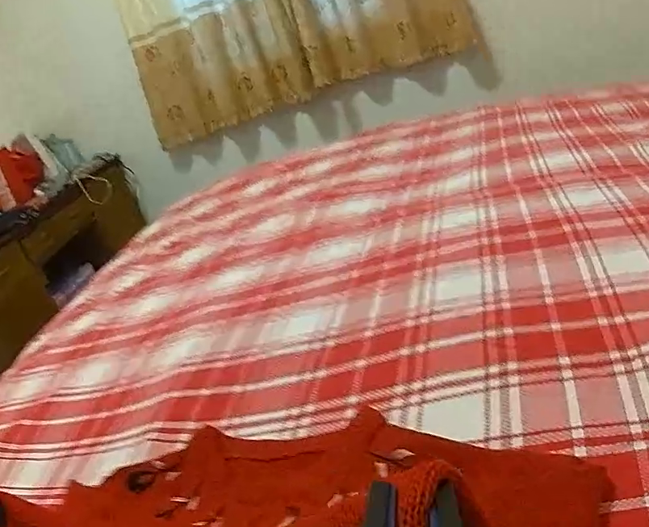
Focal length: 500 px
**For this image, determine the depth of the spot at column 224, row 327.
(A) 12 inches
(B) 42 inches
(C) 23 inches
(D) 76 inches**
(C)

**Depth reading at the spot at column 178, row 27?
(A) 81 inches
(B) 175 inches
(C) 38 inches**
(A)

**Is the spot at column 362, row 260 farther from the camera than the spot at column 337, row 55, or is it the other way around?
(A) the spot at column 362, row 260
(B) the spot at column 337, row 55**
(B)

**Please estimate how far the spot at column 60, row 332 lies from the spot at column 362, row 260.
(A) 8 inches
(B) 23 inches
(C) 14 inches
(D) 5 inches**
(B)

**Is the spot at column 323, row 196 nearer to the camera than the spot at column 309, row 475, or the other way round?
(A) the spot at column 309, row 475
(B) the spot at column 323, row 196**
(A)

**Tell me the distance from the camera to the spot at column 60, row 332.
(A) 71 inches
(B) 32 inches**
(B)

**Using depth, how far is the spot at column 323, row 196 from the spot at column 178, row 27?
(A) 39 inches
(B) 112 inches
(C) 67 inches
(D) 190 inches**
(C)

